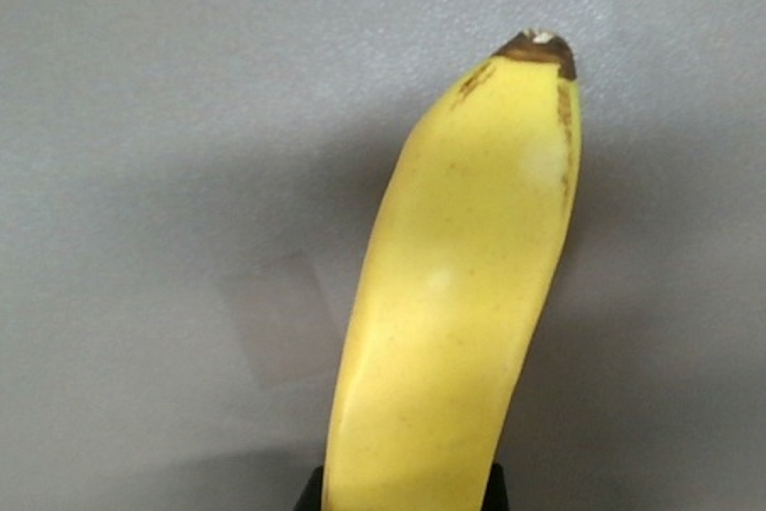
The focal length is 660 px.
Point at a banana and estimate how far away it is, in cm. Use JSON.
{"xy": [474, 210], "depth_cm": 11.6}
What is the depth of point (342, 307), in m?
0.153
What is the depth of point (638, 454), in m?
0.157
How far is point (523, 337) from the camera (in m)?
0.122
